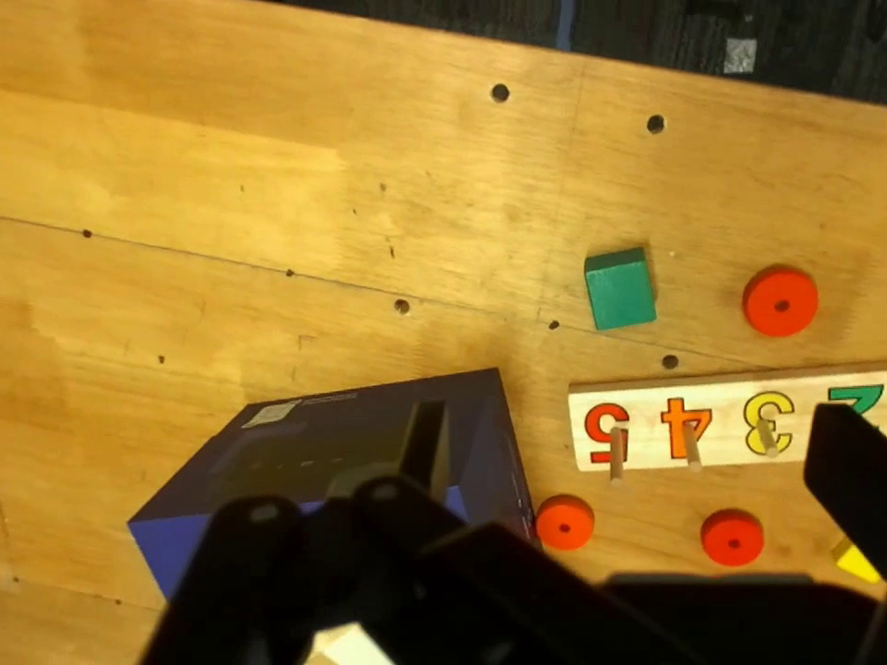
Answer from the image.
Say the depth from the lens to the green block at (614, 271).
35 cm

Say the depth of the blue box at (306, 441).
37 cm

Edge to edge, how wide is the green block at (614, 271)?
3 cm

